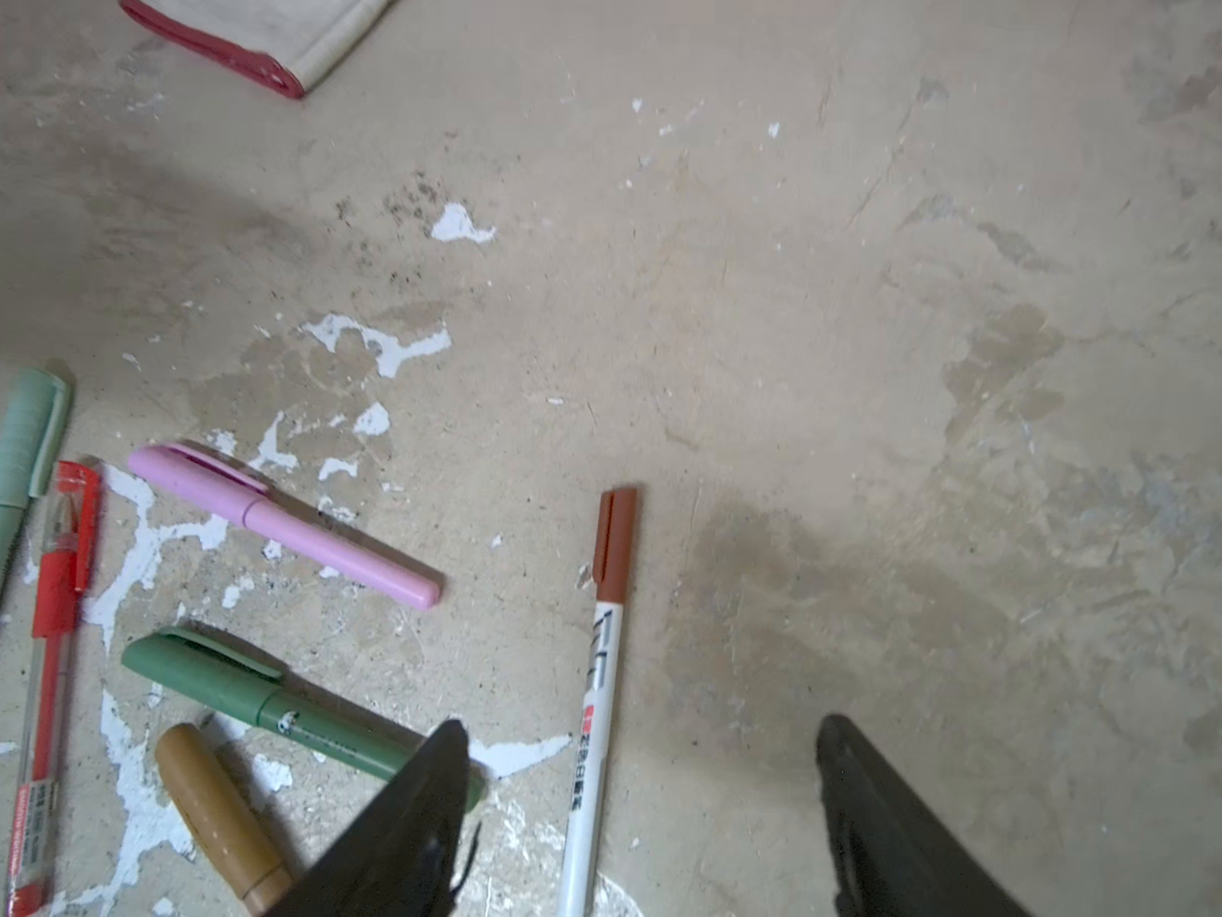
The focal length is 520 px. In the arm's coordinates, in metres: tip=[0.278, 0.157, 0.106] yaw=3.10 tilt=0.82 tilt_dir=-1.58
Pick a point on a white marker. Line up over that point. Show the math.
White marker: at (599, 714)
Where the gripper would land: (649, 708)
Offset right in the picture ≈ -0.017 m
Offset up in the picture ≈ -0.001 m
Picture right, in the arm's axes = (cos(yaw), sin(yaw)) = (cos(3.10), sin(3.10)) = (-0.999, 0.042)
Picture up, in the arm's axes = (-sin(yaw), cos(yaw)) = (-0.042, -0.999)
Move = offset right · picture right + offset up · picture up = -0.017 · (-0.999, 0.042) + (-0.001) · (-0.042, -0.999) = (0.017, 0.000) m
Goal = tip + move = (0.278, 0.157) + (0.017, 0.000) = (0.295, 0.157) m
Length of the move = √(0.017² + 0.000²) = 0.017 m
Lined up before moving (within 0.02 m)? 0.017 < 0.02, so yes
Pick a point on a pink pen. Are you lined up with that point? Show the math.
Pink pen: at (289, 524)
Where the gripper would land: (649, 708)
Offset right in the picture ≈ -0.138 m
Offset up in the picture ≈ 0.059 m
Picture right, in the arm's axes = (cos(yaw), sin(yaw)) = (cos(3.10), sin(3.10)) = (-0.999, 0.042)
Picture up, in the arm's axes = (-sin(yaw), cos(yaw)) = (-0.042, -0.999)
Move = offset right · picture right + offset up · picture up = -0.138 · (-0.999, 0.042) + 0.059 · (-0.042, -0.999) = (0.135, -0.065) m
Goal = tip + move = (0.278, 0.157) + (0.135, -0.065) = (0.413, 0.092) m
Length of the move = √(0.135² + (-0.065)²) = 0.150 m
Lined up (within 0.02 m)? 0.150 ≥ 0.02, so no
